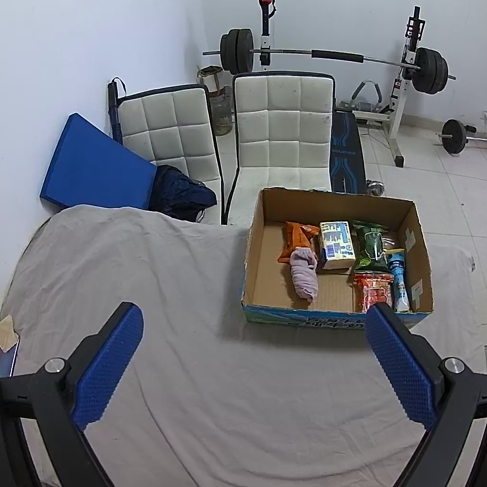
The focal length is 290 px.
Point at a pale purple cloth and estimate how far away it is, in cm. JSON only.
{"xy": [301, 259], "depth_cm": 56.8}
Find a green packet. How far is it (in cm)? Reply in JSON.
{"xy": [372, 235], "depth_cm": 57.7}
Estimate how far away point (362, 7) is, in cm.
185.6
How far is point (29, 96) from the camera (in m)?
0.57
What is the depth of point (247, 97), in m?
1.27
